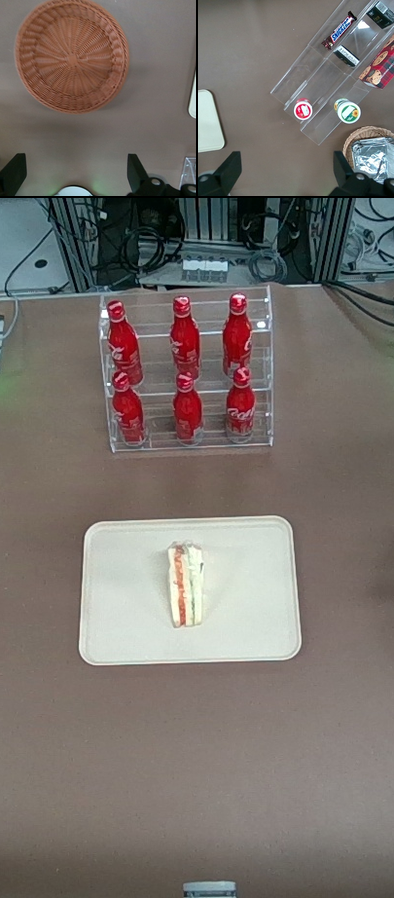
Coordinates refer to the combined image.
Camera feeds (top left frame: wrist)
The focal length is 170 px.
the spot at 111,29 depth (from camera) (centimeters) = 41.9
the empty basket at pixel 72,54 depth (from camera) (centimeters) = 47.4
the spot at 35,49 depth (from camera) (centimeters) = 46.5
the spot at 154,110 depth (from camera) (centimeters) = 54.3
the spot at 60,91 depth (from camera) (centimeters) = 50.7
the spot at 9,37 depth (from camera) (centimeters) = 47.3
